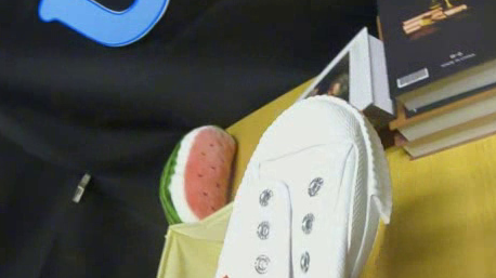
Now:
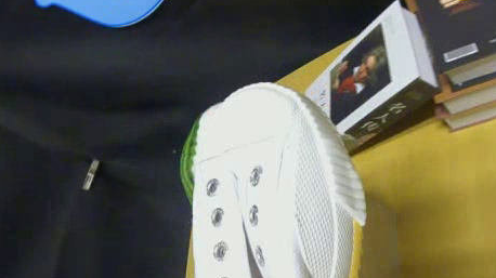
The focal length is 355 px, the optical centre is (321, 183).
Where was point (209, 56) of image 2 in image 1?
[197, 79]
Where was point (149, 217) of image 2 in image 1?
[134, 233]
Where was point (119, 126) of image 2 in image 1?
[110, 142]
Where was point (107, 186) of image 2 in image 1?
[96, 200]
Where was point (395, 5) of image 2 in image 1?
[363, 33]
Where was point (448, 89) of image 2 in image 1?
[403, 115]
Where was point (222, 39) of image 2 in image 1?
[210, 63]
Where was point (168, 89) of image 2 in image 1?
[157, 109]
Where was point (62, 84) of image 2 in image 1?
[58, 98]
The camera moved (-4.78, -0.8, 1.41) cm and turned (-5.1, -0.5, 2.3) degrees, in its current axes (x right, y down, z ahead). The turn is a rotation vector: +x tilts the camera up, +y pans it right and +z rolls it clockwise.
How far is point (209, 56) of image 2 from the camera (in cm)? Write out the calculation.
Match in image 1: (197, 79)
Lens distortion: too large to triangulate
Depth ≈ 79.2 cm
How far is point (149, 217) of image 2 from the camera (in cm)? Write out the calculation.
Match in image 1: (134, 233)
Lens distortion: too large to triangulate
Depth ≈ 115.3 cm
